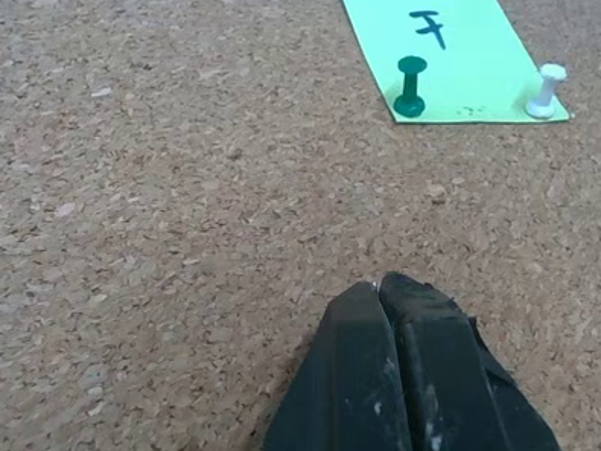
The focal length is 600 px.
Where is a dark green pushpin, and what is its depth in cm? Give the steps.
Location: (410, 105)
Opposite edges: (407, 116), (411, 57)
Apparent size = sqrt((411 - 407)**2 + (116 - 57)**2) = 59 px
True size ~ 1.4 cm
Depth = focal length * true size / apparent size = 600 * 1.4 / 59 = 14.2 cm
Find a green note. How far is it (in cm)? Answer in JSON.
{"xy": [435, 14], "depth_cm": 17.9}
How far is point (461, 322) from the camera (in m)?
0.079
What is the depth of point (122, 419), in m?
0.088
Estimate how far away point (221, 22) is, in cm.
15.8
